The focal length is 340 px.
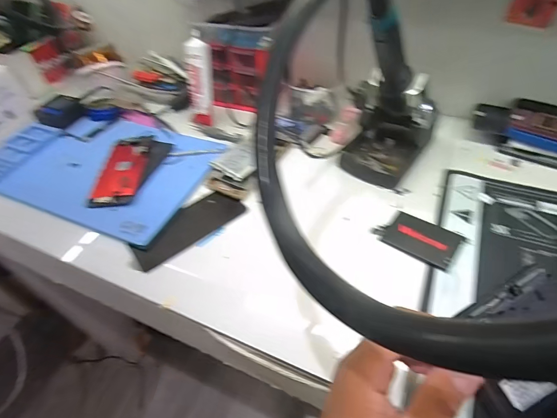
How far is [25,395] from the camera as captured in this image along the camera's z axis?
3.477ft

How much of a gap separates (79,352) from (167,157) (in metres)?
0.907

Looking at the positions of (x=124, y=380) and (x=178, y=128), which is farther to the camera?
(x=124, y=380)

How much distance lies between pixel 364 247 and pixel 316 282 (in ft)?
0.877

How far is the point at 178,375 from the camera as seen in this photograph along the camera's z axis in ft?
3.506

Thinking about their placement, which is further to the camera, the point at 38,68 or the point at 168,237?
the point at 38,68

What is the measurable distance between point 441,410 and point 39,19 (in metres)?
0.932

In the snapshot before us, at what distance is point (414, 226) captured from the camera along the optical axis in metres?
0.433

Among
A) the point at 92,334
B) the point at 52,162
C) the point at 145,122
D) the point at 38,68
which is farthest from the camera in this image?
the point at 92,334

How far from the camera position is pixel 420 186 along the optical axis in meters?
0.481

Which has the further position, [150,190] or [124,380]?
[124,380]

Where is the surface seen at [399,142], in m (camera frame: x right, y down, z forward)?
(0.174, -0.096, 0.489)

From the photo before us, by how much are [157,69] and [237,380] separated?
87.0 cm

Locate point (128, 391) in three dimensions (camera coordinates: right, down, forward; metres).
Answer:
(-0.476, 0.578, 1.079)

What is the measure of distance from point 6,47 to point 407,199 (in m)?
0.911

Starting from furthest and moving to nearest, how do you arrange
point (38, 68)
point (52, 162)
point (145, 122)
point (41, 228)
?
1. point (41, 228)
2. point (38, 68)
3. point (145, 122)
4. point (52, 162)

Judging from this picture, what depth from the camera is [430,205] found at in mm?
455

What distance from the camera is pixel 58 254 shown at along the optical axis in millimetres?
1047

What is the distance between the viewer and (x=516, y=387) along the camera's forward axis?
0.714 feet

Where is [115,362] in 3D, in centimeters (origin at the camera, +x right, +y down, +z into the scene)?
(-54.3, 51.2, 113.6)

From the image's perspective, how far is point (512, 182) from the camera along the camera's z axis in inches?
18.87

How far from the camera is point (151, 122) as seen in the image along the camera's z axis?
0.638 meters

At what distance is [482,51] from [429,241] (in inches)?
13.19
